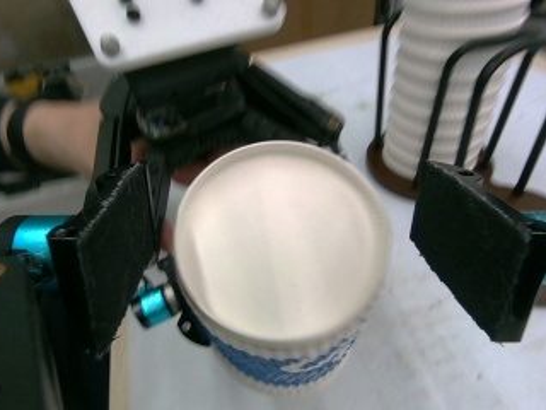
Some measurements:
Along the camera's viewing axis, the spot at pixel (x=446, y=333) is 9 inches out.
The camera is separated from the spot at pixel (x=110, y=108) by 6 inches.
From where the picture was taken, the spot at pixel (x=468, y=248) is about 3 inches away.
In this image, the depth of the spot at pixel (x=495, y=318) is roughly 3 inches.
